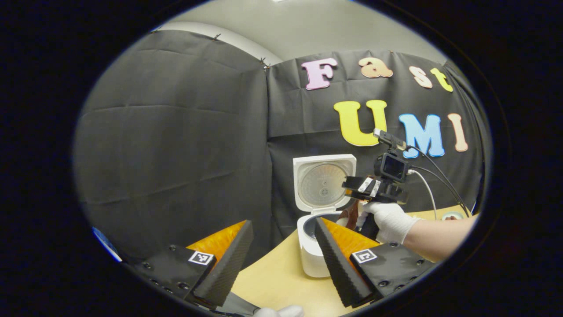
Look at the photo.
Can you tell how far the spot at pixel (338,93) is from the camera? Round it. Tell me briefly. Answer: The spot at pixel (338,93) is at a depth of 82cm.
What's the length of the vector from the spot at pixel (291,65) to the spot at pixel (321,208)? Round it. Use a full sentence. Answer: The straight-line distance between the spot at pixel (291,65) and the spot at pixel (321,208) is 129cm.
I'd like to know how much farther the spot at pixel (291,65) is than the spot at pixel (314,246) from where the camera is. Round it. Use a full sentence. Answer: Along the optical axis, the spot at pixel (291,65) is offset behind the spot at pixel (314,246) by 67cm.
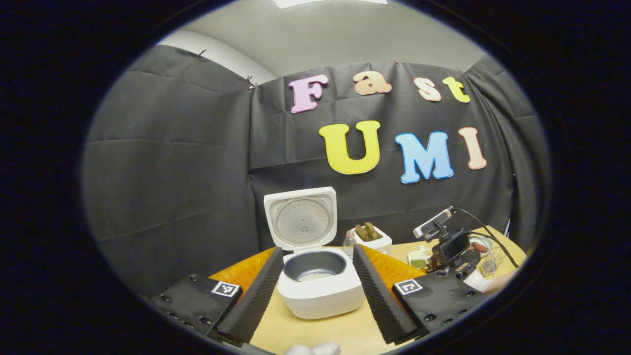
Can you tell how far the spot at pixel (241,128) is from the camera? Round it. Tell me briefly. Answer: The spot at pixel (241,128) is at a depth of 99cm.
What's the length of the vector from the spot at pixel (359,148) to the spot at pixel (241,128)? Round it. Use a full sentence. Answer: The straight-line distance between the spot at pixel (359,148) and the spot at pixel (241,128) is 83cm.
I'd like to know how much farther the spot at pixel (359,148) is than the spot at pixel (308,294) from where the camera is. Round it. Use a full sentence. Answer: Along the optical axis, the spot at pixel (359,148) is offset behind the spot at pixel (308,294) by 57cm.
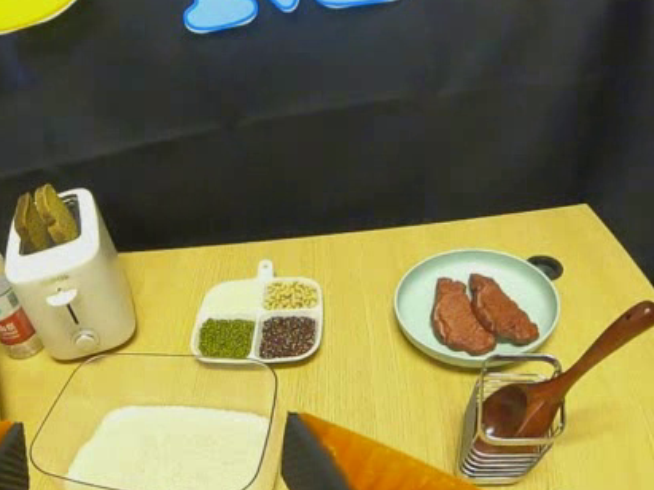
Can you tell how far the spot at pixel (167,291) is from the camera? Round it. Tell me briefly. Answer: The spot at pixel (167,291) is at a depth of 71cm.
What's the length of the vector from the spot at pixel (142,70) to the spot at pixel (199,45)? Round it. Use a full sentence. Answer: The straight-line distance between the spot at pixel (142,70) and the spot at pixel (199,45) is 10cm.
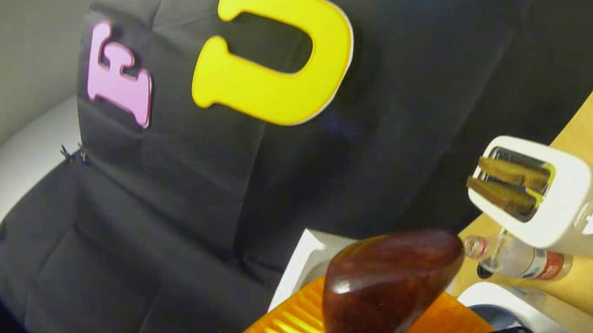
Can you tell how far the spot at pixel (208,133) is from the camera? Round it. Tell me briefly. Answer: The spot at pixel (208,133) is at a depth of 66cm.
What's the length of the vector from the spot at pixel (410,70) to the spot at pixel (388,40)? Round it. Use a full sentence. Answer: The straight-line distance between the spot at pixel (410,70) and the spot at pixel (388,40) is 8cm.
